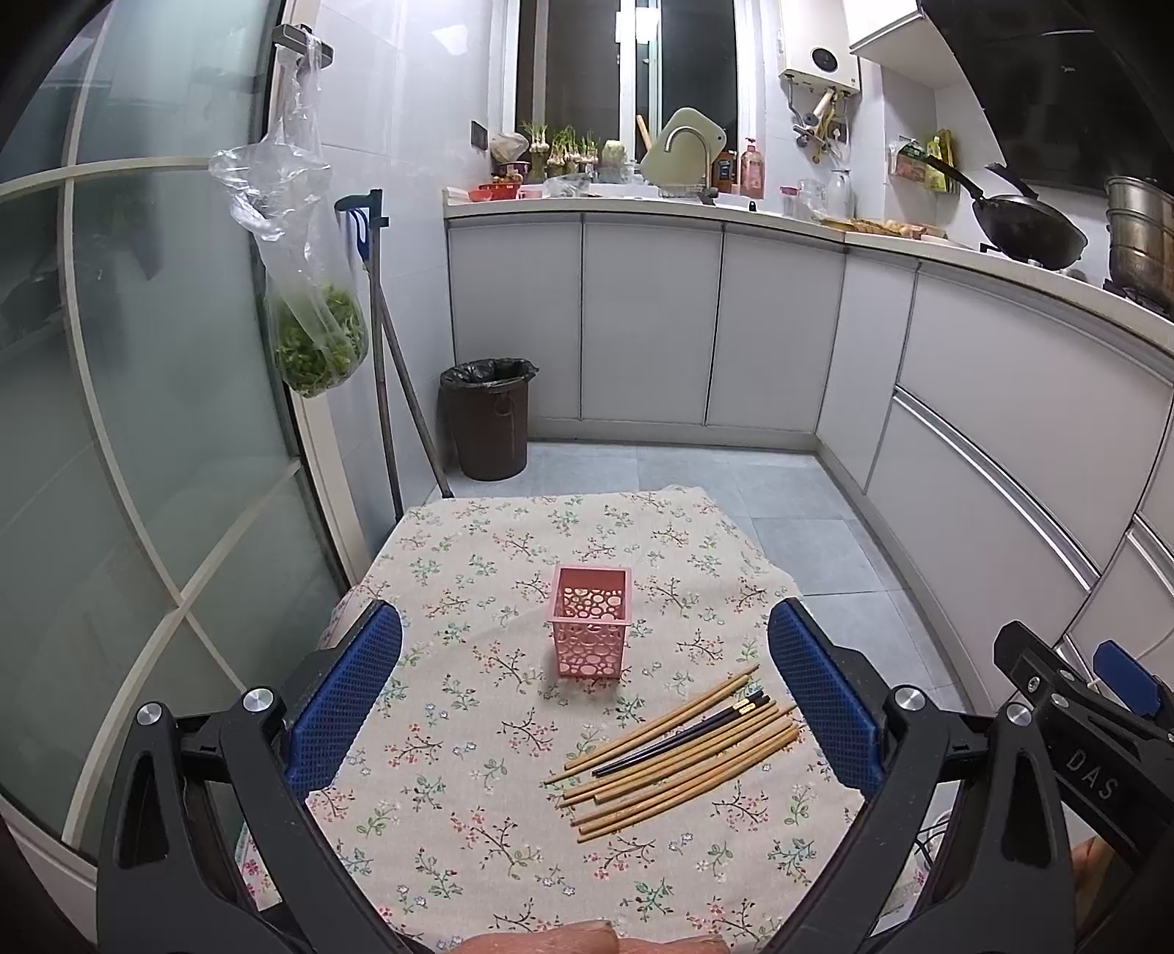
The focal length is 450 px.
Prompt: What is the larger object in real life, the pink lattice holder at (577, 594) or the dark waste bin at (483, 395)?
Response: The dark waste bin.

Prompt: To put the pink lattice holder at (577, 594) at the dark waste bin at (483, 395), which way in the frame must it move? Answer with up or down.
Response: Up.

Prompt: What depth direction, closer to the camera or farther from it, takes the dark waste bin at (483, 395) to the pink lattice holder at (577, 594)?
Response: Closer.

